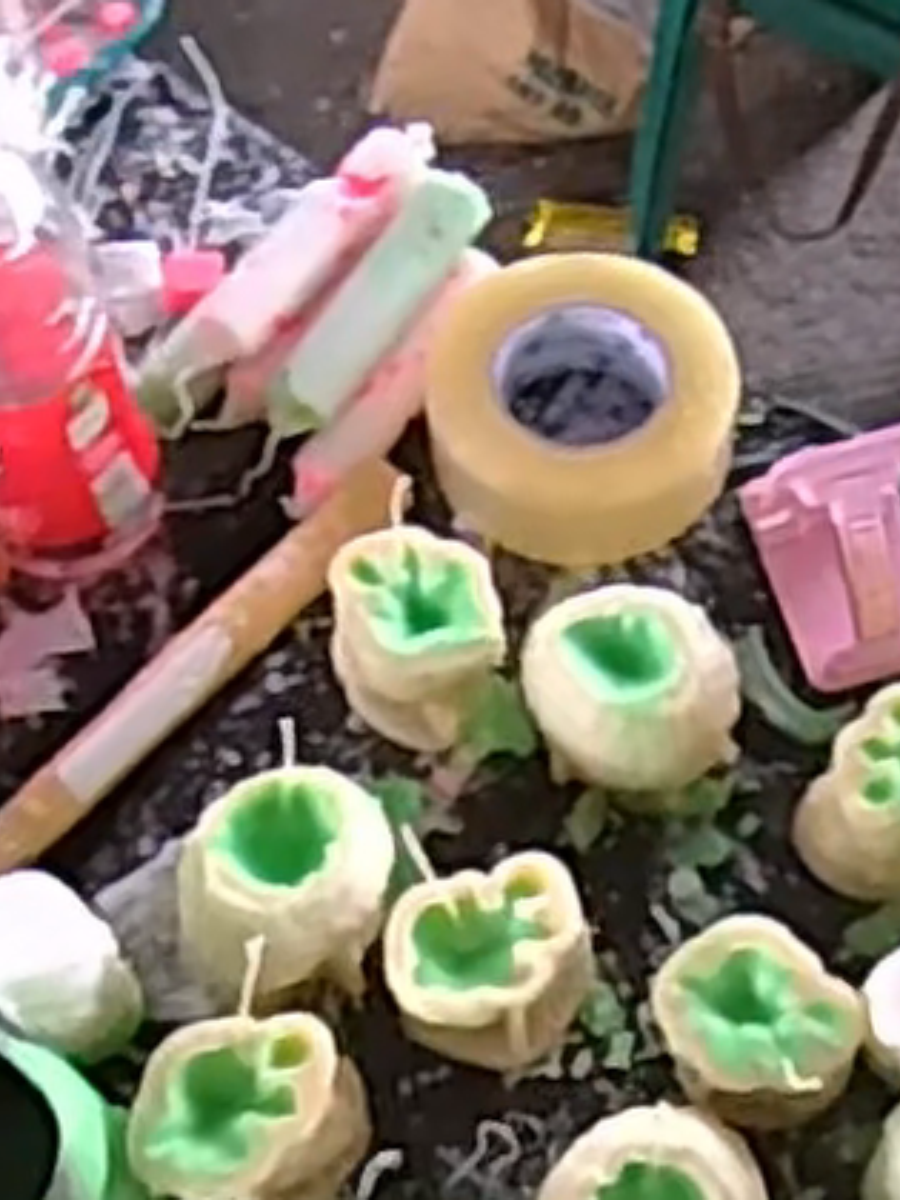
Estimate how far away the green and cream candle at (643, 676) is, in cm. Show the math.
Endpoints: (521, 687), (740, 687)
Physical size ≈ 8.7 cm
Apparent size = 740 − 521 = 219 px
Focal length ≈ 1930 px
Depth = focal length × physical size / apparent size = 1930 × 8.7 / 219 = 76.7 cm
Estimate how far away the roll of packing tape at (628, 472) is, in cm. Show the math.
Endpoints: (422, 397), (742, 397)
Physical size ≈ 14.1 cm
Apparent size = 742 − 422 = 320 px
Depth = focal length × physical size / apparent size = 1930 × 14.1 / 320 = 85.0 cm
